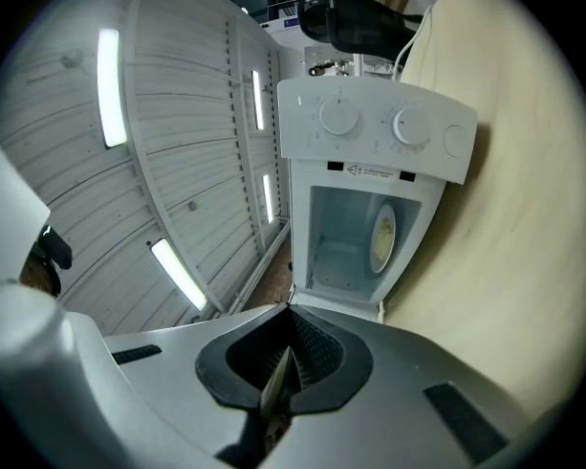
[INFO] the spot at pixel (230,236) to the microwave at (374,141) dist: 3.01 meters
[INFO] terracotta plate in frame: no
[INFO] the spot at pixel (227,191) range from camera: 2.54 meters
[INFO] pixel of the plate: (384,238)
